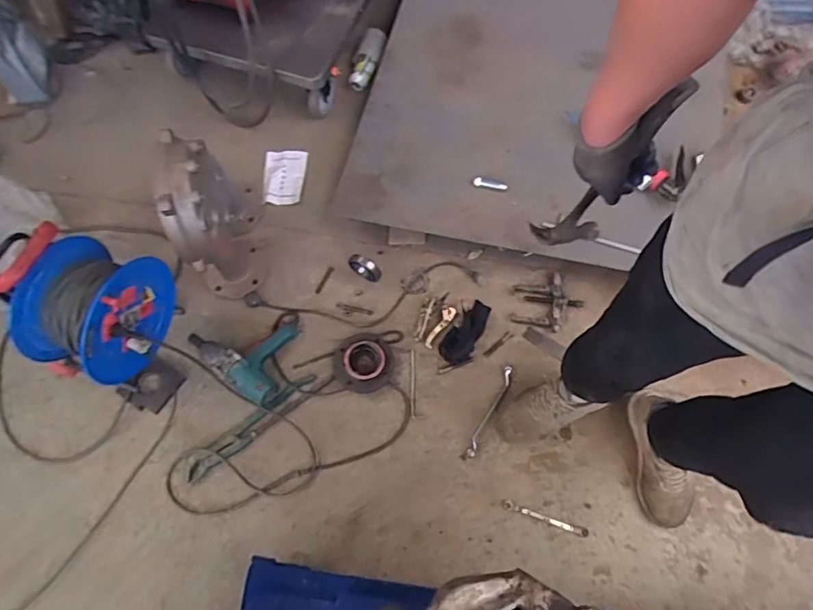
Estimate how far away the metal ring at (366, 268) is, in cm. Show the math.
Edge pixels: (348, 258), (381, 276)
True size across the line of sight: about 10.1 cm
Size in the image = sqrt((381 - 348)^2 + (276 - 258)^2) = 38 px
Focal length: about 530 px
Depth = focal length * true size / size in the image = 530 * 10.1 / 38 = 140.9 cm
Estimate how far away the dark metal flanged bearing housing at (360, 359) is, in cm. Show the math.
Edge pixels: (333, 362), (394, 362)
True size across the line of sight: about 15.6 cm
Size in the image = 394 - 333 = 61 px
Depth = focal length * true size / size in the image = 530 * 15.6 / 61 = 135.5 cm
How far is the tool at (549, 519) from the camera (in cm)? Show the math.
Edge pixels: (501, 503), (588, 534)
True size across the line of sight: about 21.1 cm
Size in the image = sqrt((588 - 501)^2 + (534 - 503)^2) = 92 px
Depth = focal length * true size / size in the image = 530 * 21.1 / 92 = 121.6 cm
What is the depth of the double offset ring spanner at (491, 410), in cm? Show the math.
Edge pixels: (511, 366), (468, 458)
True size across the line of sight: about 25.0 cm
Size in the image = sqrt((511 - 468)^2 + (458 - 366)^2) = 102 px
Depth = focal length * true size / size in the image = 530 * 25.0 / 102 = 129.9 cm
